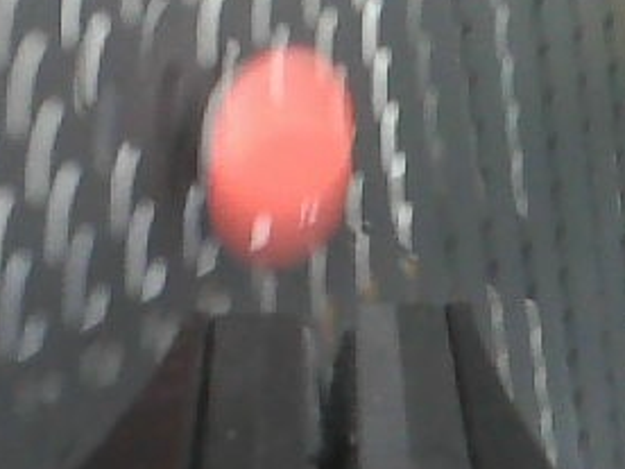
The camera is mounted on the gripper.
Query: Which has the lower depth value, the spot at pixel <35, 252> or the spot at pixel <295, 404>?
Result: The spot at pixel <295, 404>
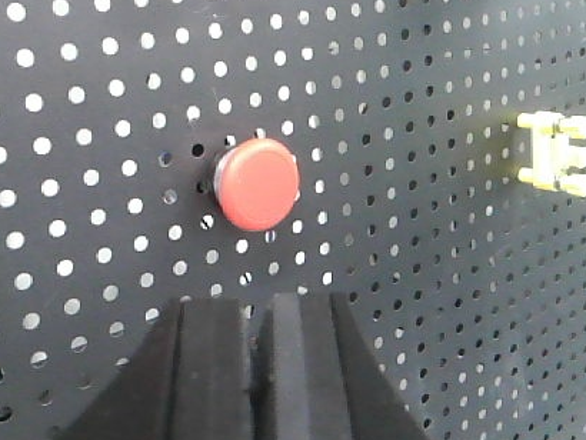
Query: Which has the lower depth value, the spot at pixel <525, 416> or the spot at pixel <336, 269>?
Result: The spot at pixel <336, 269>
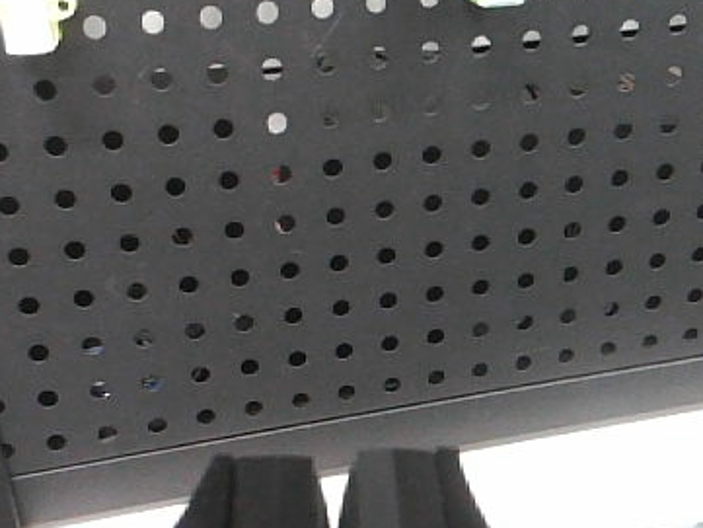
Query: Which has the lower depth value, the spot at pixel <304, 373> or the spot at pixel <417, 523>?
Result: The spot at pixel <417, 523>
